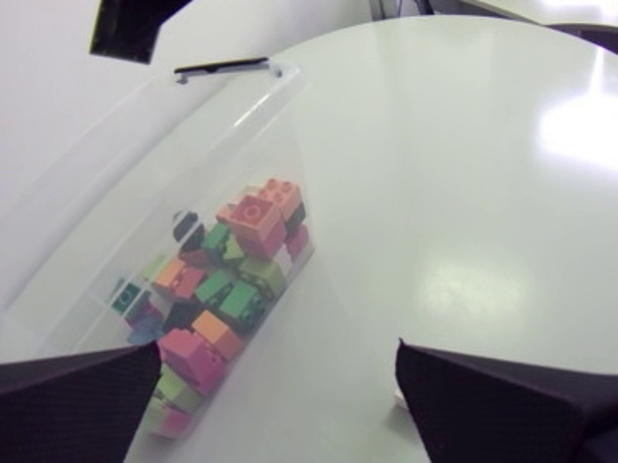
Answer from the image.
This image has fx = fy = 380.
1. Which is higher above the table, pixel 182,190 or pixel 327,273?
pixel 182,190
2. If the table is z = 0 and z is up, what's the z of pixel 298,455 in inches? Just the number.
0.0
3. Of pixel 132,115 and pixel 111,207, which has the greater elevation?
pixel 132,115
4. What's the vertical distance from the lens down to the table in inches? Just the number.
10.7
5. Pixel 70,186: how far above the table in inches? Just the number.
6.0
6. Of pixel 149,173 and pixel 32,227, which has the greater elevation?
pixel 32,227
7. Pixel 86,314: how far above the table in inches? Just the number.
6.7
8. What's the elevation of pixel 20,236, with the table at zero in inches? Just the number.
6.1
